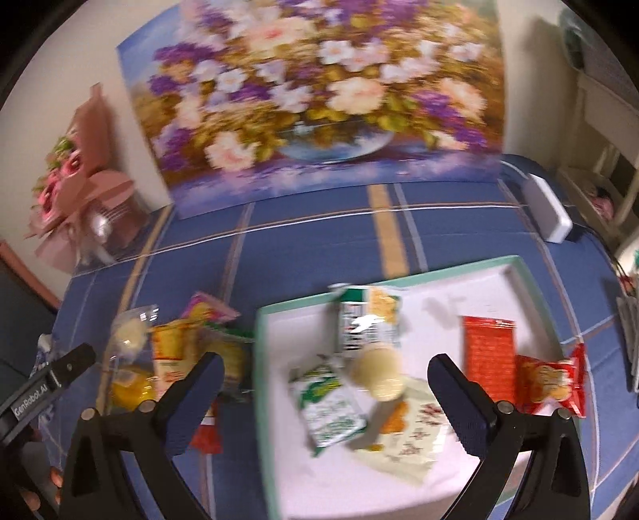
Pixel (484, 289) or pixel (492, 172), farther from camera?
Pixel (492, 172)
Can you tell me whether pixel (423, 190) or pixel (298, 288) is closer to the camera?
Pixel (298, 288)
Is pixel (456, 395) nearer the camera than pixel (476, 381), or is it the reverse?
Pixel (456, 395)
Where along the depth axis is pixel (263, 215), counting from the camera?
36.6 centimeters
